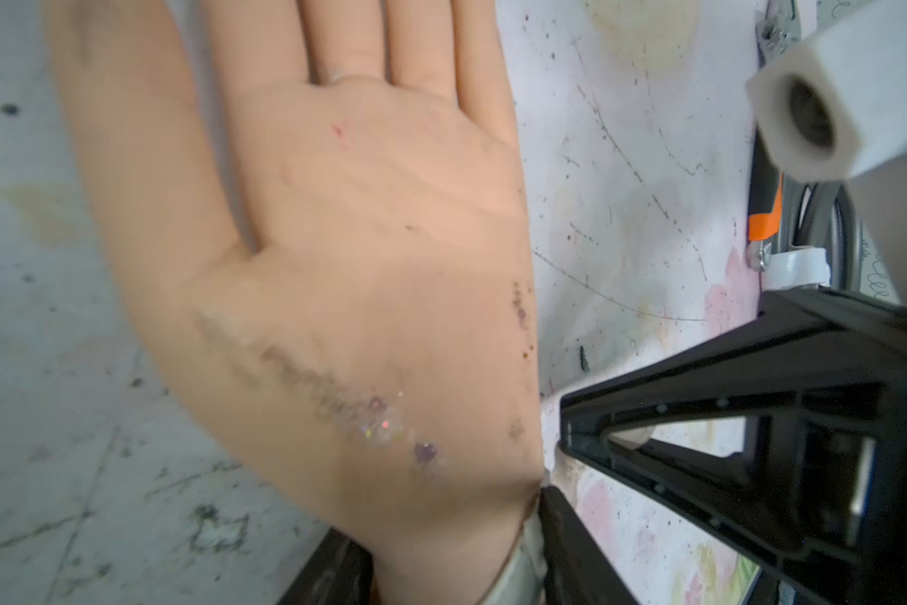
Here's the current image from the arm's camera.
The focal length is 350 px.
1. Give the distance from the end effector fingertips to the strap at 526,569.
Approximately 2.3 centimeters.
